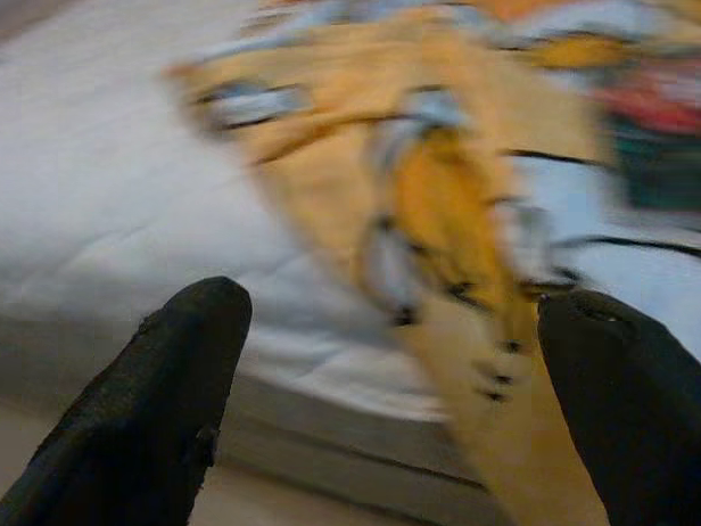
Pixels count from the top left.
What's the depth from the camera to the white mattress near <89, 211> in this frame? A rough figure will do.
about 49 cm
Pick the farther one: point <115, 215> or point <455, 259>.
point <115, 215>
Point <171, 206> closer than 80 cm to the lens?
yes
